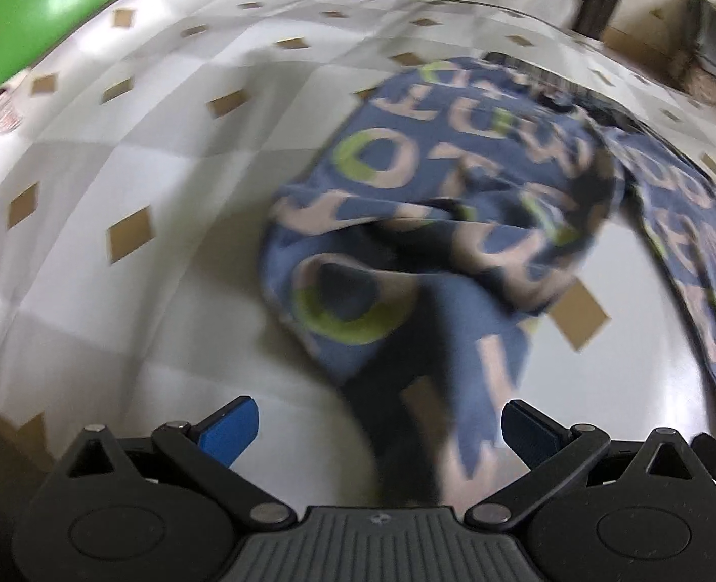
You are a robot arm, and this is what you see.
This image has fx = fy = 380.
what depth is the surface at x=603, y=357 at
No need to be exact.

Looks like 8 inches.

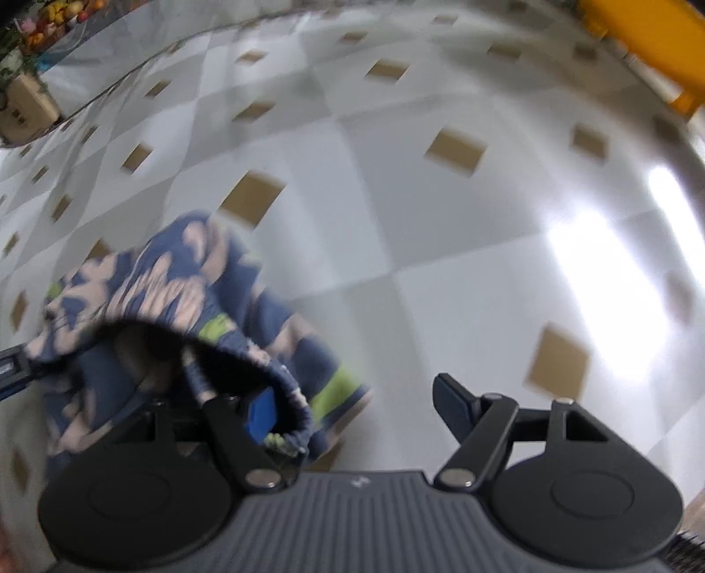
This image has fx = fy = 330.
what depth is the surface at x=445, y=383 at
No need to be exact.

Looks like 5 inches.

